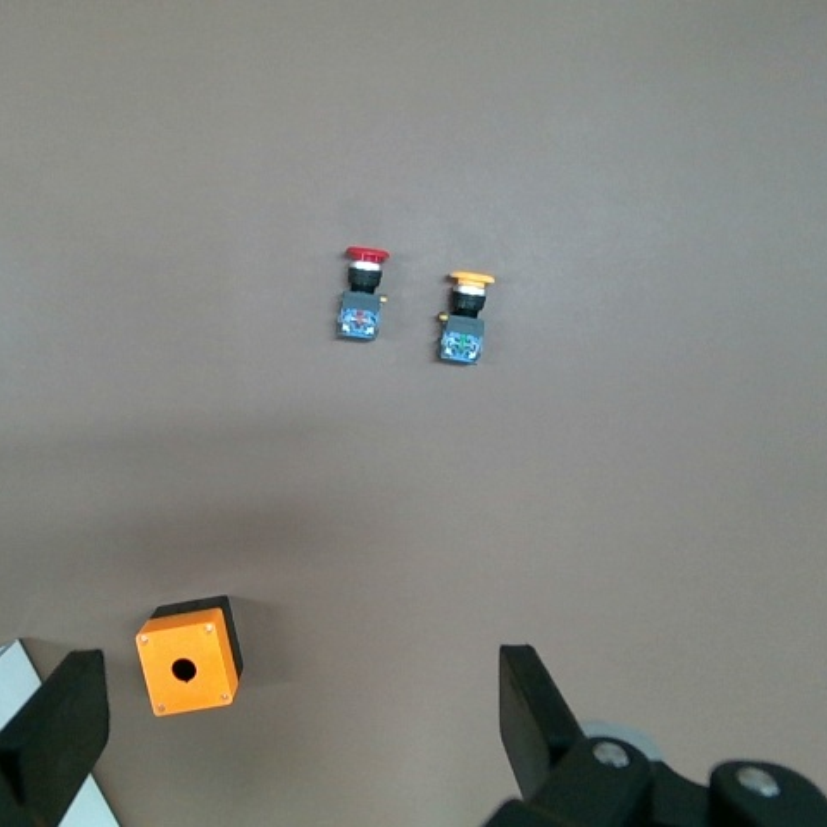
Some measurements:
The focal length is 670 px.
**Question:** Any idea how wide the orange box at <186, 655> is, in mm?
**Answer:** I'd put it at 80 mm.

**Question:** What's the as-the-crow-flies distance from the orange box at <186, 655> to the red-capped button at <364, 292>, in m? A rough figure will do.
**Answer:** Approximately 0.35 m.

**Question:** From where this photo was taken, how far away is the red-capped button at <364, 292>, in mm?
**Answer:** It's 578 mm away.

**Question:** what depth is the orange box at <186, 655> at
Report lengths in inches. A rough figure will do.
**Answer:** It's roughly 23 in from the lens.

